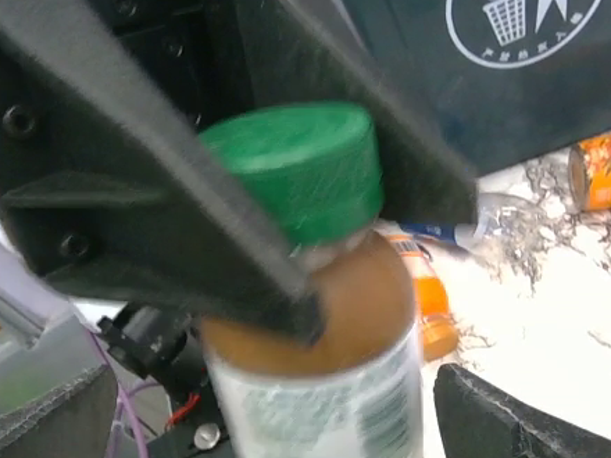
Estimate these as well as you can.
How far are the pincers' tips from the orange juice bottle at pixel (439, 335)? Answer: around 0.349 m
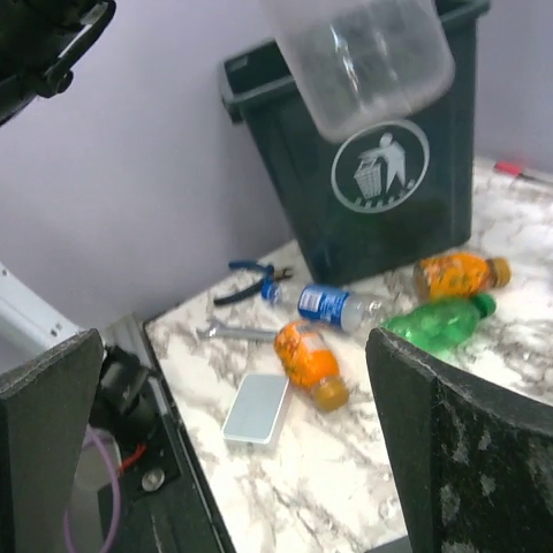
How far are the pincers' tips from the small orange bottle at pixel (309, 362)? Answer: around 0.429 m
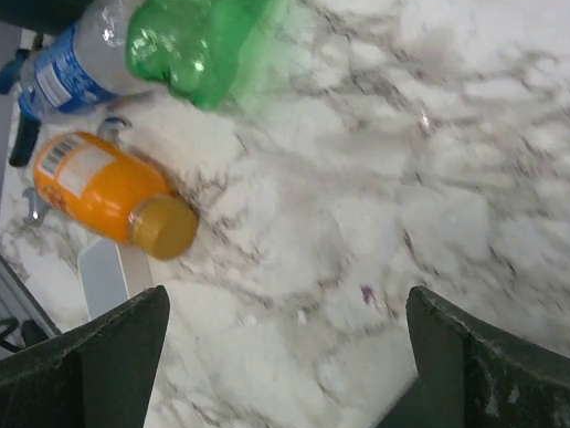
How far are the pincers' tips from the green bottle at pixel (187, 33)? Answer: around 0.156 m
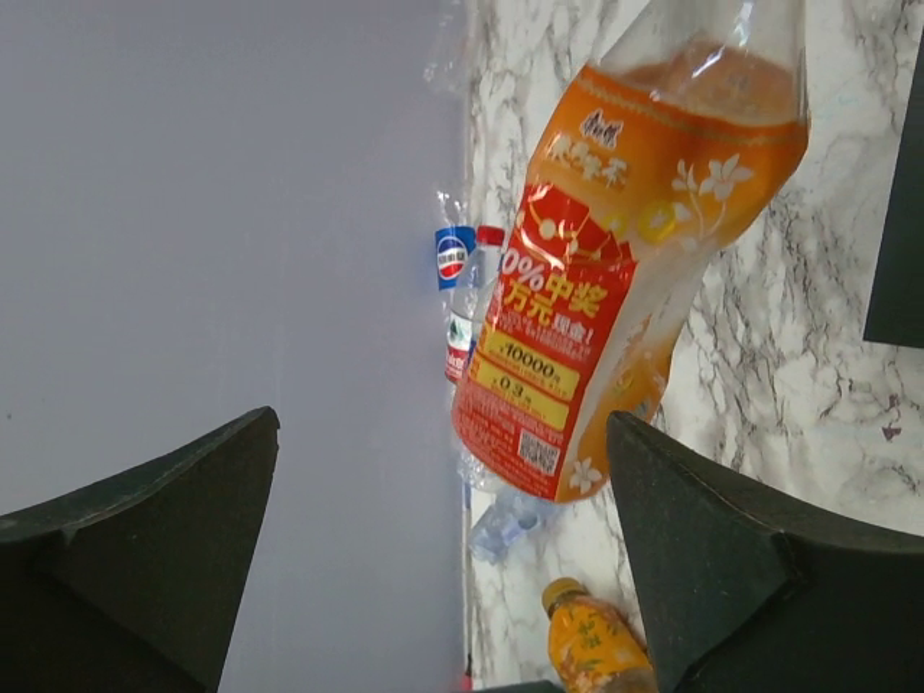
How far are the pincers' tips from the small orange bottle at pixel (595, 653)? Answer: around 0.361 m
